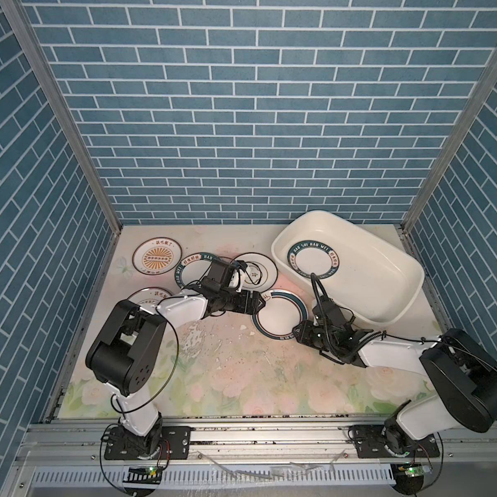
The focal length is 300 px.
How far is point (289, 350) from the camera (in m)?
0.910
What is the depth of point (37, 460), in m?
0.738
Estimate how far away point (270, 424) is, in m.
0.800
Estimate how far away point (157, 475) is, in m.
0.735
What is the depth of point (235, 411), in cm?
80.1
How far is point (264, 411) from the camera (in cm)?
80.1
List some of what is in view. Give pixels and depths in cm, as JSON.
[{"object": "aluminium base rail", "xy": [64, 454], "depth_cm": 74.7}]
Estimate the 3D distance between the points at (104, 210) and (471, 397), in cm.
121.7
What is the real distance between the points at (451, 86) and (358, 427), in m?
0.962
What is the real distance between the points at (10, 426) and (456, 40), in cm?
144.5
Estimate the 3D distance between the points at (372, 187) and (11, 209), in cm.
111.5
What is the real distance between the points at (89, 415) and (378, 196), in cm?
117.1
